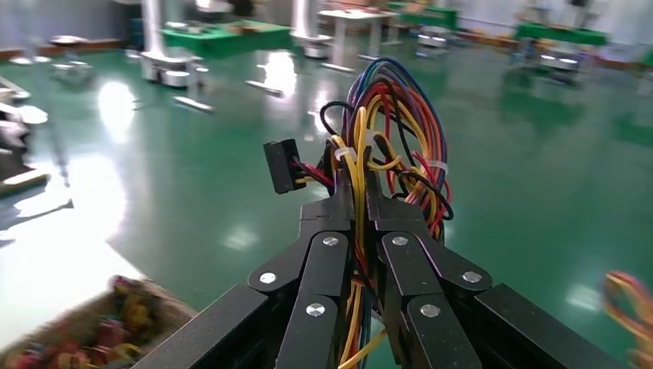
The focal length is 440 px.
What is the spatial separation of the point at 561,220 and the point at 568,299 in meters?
0.750

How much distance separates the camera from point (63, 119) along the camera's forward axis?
3563mm

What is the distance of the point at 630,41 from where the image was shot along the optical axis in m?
6.396

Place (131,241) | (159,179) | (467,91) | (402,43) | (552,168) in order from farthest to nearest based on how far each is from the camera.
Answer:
1. (402,43)
2. (467,91)
3. (552,168)
4. (159,179)
5. (131,241)

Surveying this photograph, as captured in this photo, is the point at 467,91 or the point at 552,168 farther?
the point at 467,91

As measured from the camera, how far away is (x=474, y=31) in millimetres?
7526

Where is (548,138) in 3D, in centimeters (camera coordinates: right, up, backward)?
(194.2, 40.0, -380.6)

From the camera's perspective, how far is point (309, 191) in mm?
2596

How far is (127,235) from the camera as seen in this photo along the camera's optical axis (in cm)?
223.1

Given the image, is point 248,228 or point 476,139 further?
point 476,139

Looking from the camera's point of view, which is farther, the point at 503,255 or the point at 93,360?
the point at 503,255

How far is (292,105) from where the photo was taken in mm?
3942

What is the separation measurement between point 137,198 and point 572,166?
308.2 centimetres

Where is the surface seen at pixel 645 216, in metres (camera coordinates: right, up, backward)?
(2.006, -0.199, -2.723)

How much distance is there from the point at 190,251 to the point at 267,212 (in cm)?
48.0

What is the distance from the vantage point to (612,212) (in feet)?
9.038

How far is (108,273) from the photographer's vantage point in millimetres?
984

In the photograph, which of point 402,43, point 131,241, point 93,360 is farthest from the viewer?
point 402,43

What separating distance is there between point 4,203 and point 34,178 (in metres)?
0.151

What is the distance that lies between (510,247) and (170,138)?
94.99 inches

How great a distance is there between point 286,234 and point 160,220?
0.691m

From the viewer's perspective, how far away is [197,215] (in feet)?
7.825

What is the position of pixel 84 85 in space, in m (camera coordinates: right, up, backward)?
(-2.401, 0.982, -4.320)
